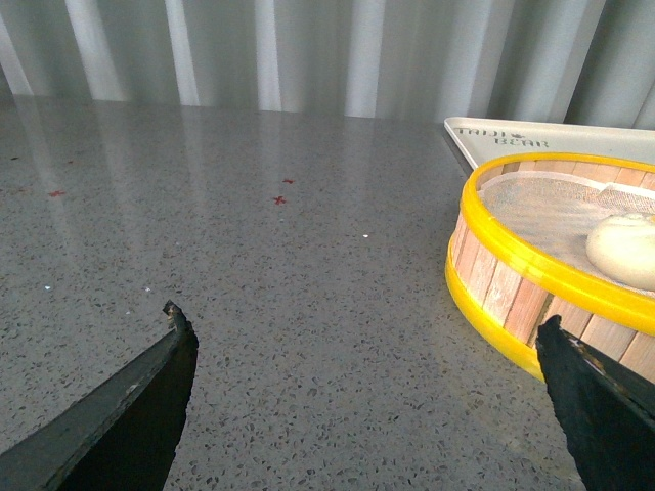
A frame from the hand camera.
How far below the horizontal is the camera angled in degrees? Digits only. 32
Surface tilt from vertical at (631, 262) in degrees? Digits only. 29
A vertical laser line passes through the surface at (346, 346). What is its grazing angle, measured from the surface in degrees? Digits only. 90
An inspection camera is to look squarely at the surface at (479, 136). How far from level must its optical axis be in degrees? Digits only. 89
